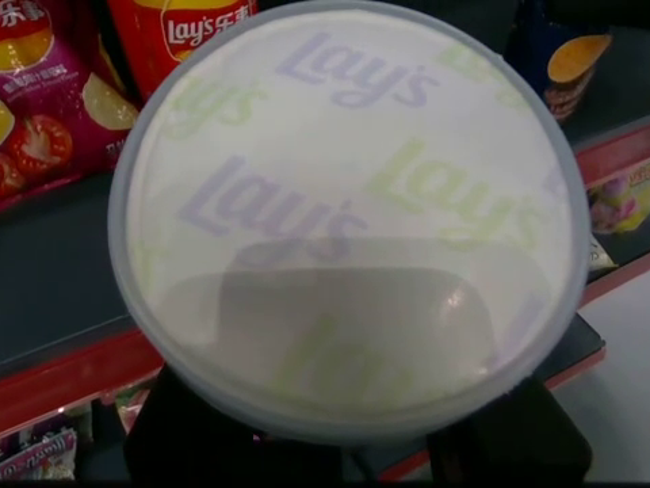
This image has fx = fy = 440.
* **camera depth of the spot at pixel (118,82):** 38.3 centimeters
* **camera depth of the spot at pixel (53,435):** 59.0 centimeters
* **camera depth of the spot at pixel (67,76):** 33.6 centimeters
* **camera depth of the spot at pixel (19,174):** 34.3 centimeters
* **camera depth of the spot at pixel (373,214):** 7.3 centimeters
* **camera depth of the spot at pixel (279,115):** 7.8 centimeters
